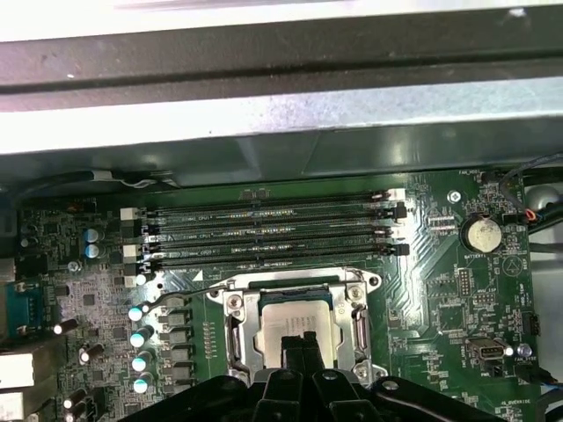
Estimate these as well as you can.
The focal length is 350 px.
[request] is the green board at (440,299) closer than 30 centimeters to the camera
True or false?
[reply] true
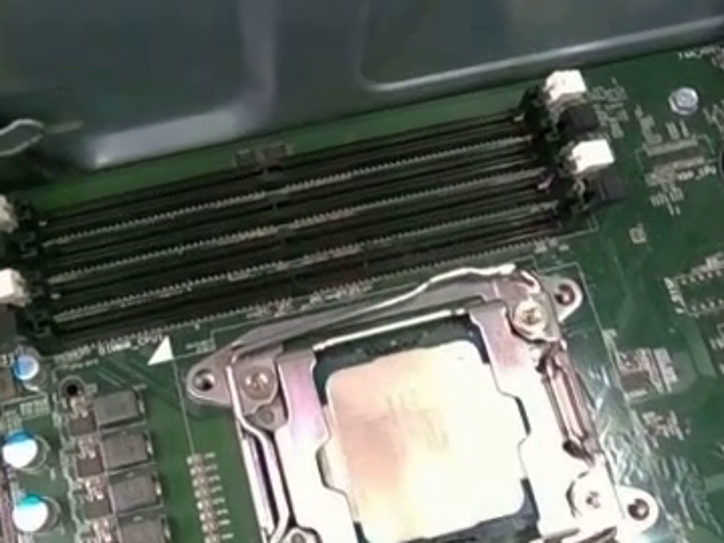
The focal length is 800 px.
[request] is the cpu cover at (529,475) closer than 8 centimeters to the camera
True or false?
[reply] false
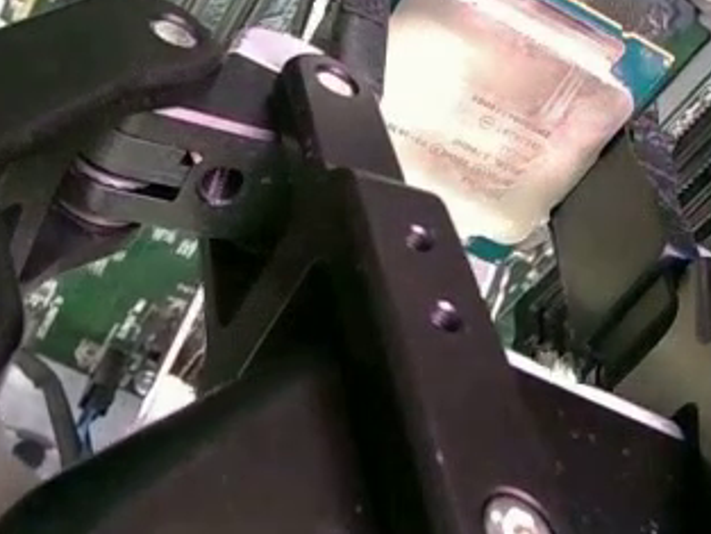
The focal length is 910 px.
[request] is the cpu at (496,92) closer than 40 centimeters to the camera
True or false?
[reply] true
